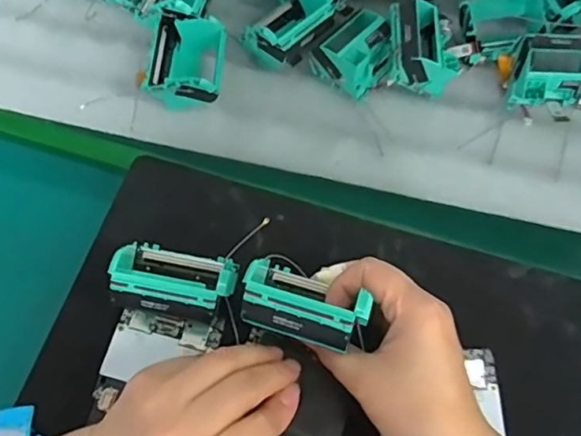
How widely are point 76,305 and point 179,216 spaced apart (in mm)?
89

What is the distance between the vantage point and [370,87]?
44.4 centimetres

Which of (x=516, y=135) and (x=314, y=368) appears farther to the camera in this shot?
(x=516, y=135)

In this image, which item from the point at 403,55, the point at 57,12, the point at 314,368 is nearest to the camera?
the point at 314,368

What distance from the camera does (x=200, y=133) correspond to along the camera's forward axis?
0.450 meters

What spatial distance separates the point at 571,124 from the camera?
0.444m

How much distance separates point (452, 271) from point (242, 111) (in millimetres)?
215

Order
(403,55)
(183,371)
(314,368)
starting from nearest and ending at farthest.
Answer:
(183,371)
(314,368)
(403,55)

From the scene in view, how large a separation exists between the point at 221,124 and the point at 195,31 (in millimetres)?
79

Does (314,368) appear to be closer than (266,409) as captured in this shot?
No

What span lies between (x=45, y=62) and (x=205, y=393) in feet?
1.118

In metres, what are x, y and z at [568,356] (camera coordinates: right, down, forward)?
(0.181, 0.090, 0.351)

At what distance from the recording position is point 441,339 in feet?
0.914

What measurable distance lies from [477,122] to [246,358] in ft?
0.915

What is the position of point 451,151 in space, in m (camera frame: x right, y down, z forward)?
(0.131, -0.054, 0.437)

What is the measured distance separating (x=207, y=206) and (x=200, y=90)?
9.8cm

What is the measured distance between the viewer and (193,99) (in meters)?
0.449

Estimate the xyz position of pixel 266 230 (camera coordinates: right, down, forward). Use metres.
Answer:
(-0.017, 0.009, 0.382)

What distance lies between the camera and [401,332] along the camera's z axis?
284 mm

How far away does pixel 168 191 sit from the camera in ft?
1.281

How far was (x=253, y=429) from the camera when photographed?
27.0 cm

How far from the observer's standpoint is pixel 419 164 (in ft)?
1.427

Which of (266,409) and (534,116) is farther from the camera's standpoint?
(534,116)
